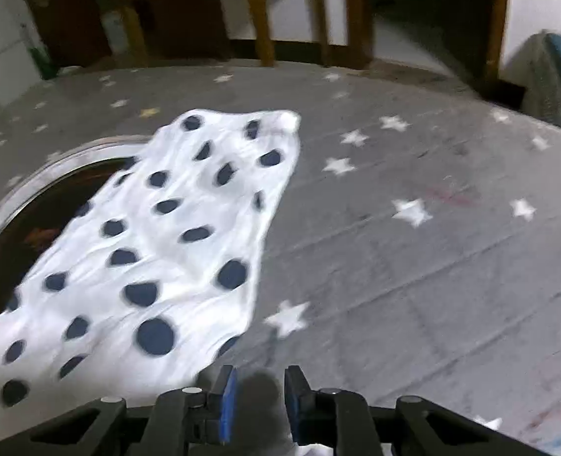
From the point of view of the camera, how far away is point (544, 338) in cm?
17.4

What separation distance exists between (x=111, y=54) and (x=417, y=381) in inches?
154.77

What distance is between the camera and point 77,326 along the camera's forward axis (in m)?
0.204

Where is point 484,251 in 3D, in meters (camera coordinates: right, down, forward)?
(0.138, 0.011, 0.223)

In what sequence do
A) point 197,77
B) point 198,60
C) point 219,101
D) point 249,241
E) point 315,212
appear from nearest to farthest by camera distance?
1. point 249,241
2. point 315,212
3. point 219,101
4. point 197,77
5. point 198,60

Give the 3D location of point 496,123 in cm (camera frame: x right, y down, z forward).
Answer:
(23.0, -12.0, 33.6)

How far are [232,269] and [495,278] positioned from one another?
167mm

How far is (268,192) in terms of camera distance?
0.265 m

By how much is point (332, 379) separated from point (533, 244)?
7.06 inches

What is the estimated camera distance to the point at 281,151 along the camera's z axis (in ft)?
0.951

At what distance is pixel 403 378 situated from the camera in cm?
17.2

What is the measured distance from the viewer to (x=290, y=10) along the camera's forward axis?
1.951m

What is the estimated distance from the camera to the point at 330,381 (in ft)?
0.574

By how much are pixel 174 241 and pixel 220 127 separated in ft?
0.417

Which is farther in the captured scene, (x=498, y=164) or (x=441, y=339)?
(x=498, y=164)

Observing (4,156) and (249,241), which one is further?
(4,156)

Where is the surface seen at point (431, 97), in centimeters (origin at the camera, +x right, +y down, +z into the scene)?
(16.9, -15.3, 37.7)

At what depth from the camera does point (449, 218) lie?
247mm

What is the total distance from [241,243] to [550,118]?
1311mm

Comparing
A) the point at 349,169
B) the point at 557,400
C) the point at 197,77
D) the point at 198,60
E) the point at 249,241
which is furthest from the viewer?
the point at 198,60

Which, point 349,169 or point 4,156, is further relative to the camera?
point 4,156

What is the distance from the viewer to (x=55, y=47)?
2.900 m

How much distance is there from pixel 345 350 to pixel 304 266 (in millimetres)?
62
